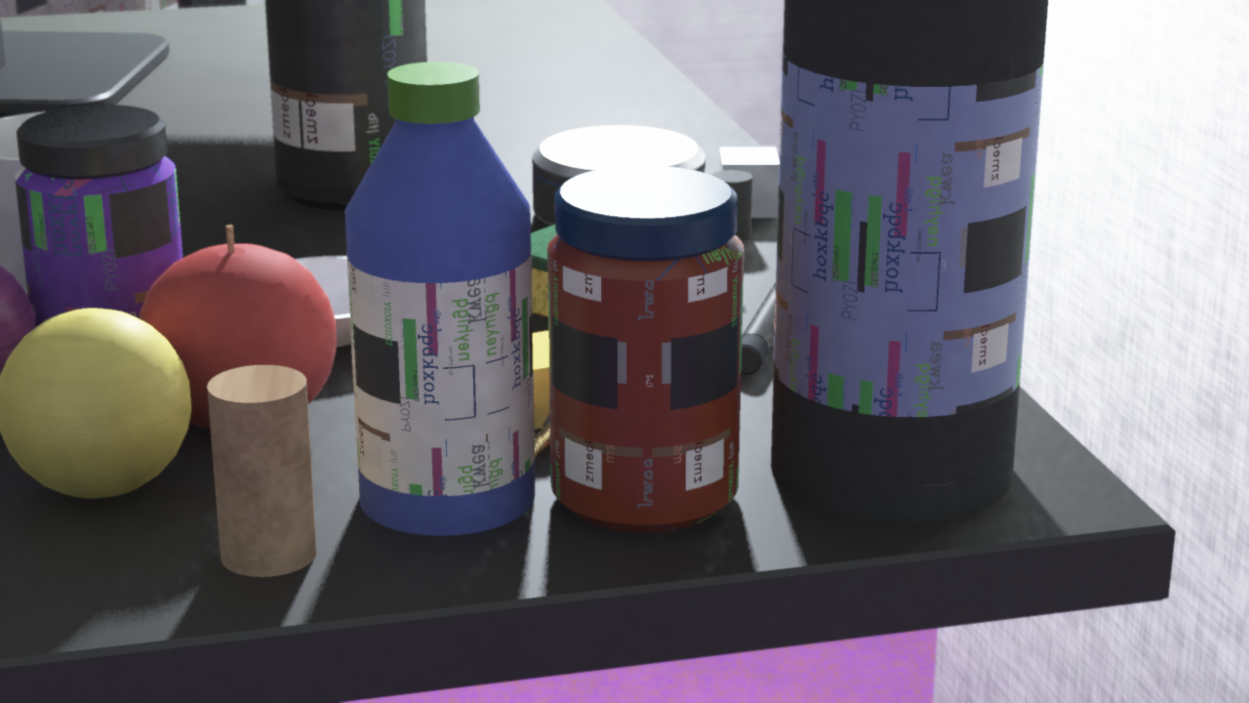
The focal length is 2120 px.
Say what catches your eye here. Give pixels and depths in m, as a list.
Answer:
- bottle [441,316]: 0.695 m
- jar [645,347]: 0.695 m

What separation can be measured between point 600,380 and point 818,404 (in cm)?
8.0

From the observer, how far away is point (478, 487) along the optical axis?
0.72m

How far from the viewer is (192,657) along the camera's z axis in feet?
2.17

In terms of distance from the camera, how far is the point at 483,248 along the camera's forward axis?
2.269 feet

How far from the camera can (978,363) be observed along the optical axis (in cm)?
71.9

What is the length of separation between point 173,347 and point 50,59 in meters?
0.59

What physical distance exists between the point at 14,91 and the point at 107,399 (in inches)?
22.54

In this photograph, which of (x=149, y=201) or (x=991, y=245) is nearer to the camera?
(x=991, y=245)

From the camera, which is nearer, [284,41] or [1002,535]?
[1002,535]

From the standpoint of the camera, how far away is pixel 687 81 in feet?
4.24

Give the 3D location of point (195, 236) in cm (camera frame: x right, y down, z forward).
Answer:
(-20.7, -5.5, 102.0)

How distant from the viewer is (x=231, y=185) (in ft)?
3.60

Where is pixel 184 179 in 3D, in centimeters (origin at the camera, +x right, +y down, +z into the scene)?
(-23.0, -9.0, 110.6)

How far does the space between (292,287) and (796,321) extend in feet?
0.62

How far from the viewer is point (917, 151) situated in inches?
26.96

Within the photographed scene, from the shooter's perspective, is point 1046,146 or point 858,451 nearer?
point 858,451

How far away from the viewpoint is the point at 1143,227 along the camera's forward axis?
139.9cm
